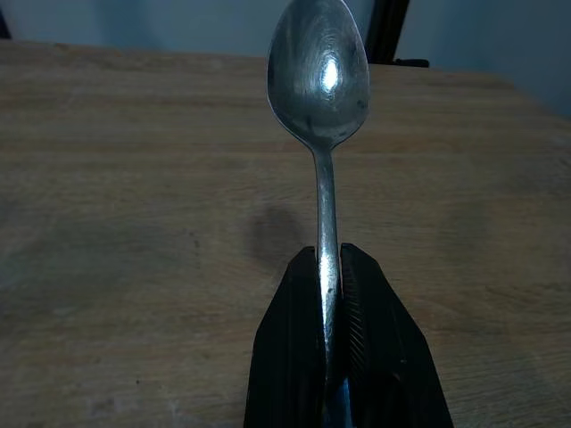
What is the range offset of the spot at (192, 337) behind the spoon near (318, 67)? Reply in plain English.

The depth of the spot at (192, 337) exceeds that of the spoon near (318, 67) by 0.055 m.

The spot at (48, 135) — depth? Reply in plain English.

The spot at (48, 135) lies at roughly 0.301 m from the camera.

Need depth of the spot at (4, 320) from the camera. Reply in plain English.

The depth of the spot at (4, 320) is 0.175 m.

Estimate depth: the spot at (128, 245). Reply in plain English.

The picture puts the spot at (128, 245) at a depth of 0.220 m.

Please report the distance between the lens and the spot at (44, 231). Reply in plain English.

Measured from the camera, the spot at (44, 231) is 0.221 m away.

